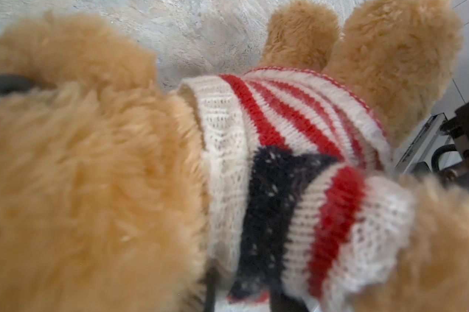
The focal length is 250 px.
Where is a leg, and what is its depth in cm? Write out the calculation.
Location: (393, 58)
Endpoints: (356, 9), (443, 92)
Size in the image = √((443 - 356)² + (92 - 9)²) = 120 px
Physical size ≈ 6.3 cm
Distance = focal length × physical size / size in the image = 250 × 6.3 / 120 = 13.1 cm
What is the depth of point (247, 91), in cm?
9.3
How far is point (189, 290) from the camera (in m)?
0.068
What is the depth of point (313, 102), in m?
0.098
